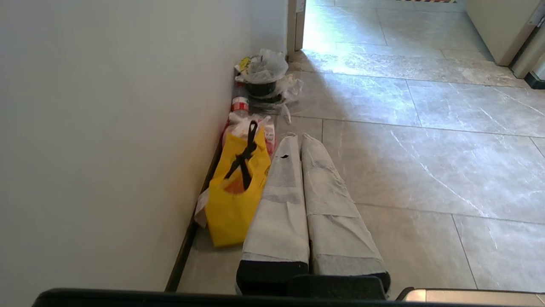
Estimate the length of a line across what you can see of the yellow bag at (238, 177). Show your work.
Real span ≈ 35.7 cm
Edge pixels: (216, 246), (257, 124)
Span in pixels = √((257 - 216)² + (246 - 124)²) = 129 px
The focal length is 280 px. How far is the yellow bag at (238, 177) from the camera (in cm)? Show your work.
Depth = focal length · real span / span in pixels = 280 · 35.7 / 129 = 77.5 cm
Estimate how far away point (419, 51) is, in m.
1.620
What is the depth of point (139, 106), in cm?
50.7
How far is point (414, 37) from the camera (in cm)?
176.0
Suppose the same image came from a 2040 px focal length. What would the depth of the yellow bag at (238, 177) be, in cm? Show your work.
Depth = focal length · real span / span in pixels = 2040 · 35.7 / 129 = 564.6 cm
